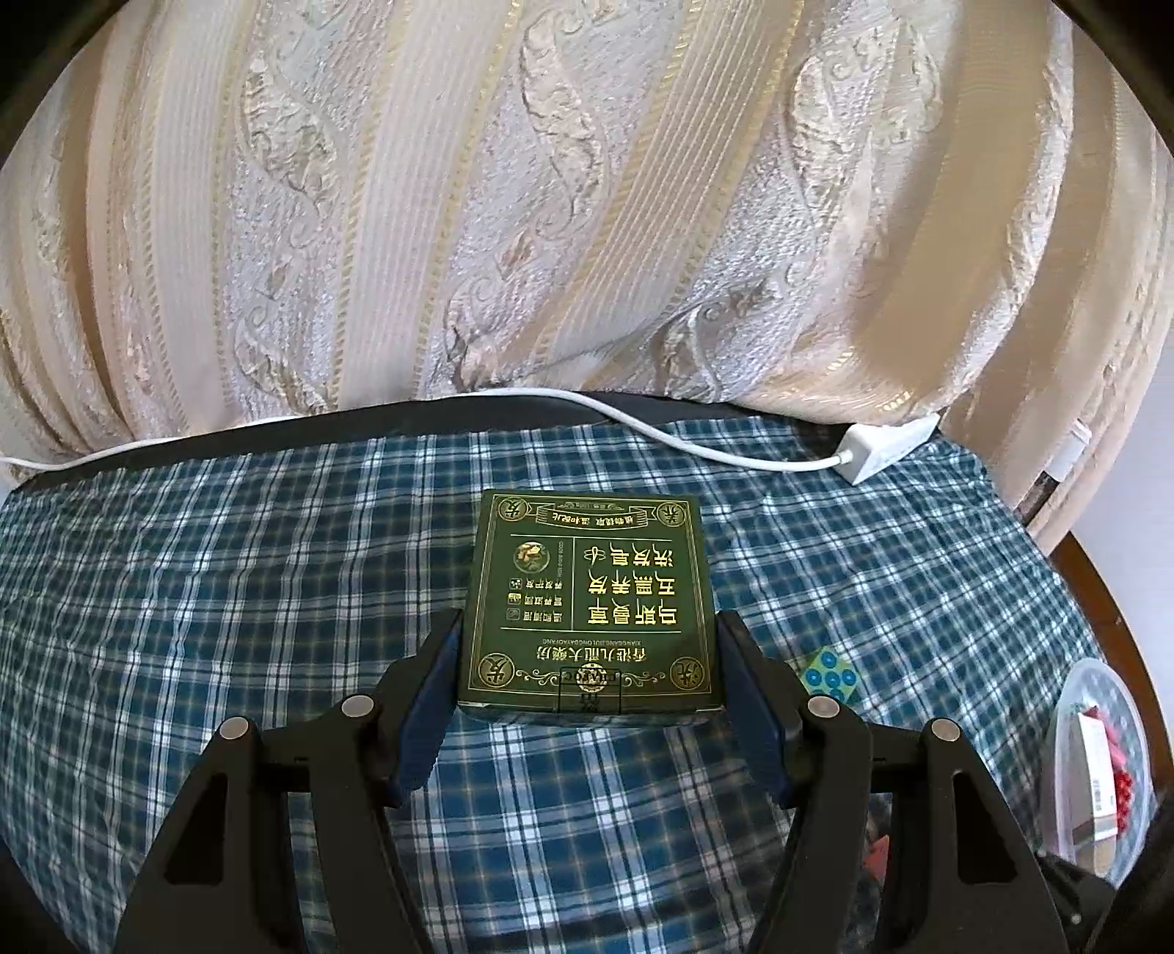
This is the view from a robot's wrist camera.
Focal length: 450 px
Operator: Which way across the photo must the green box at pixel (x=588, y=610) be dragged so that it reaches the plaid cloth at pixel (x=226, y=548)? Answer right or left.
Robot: left
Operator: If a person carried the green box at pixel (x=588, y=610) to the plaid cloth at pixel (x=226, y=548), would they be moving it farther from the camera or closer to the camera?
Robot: farther
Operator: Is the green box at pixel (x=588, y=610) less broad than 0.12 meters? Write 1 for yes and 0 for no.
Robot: 1
